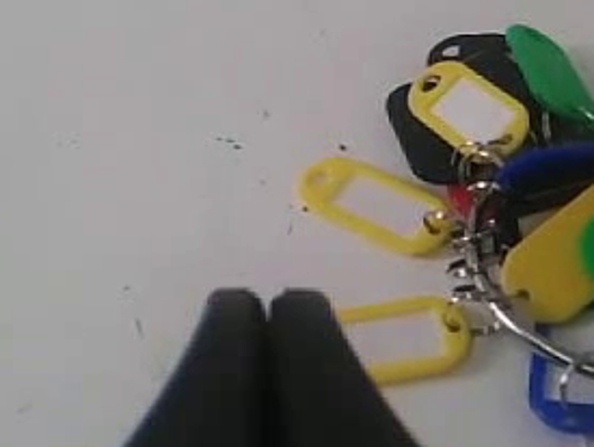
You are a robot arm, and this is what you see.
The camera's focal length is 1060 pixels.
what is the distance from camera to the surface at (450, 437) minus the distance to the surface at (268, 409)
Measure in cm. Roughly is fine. The gap is 16 cm.
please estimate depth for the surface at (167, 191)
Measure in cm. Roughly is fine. About 31 cm.
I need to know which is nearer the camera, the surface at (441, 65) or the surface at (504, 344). The surface at (504, 344) is closer.
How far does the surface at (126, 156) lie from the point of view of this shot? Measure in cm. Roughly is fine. Depth: 32 cm.
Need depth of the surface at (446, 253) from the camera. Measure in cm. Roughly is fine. Looks like 29 cm.
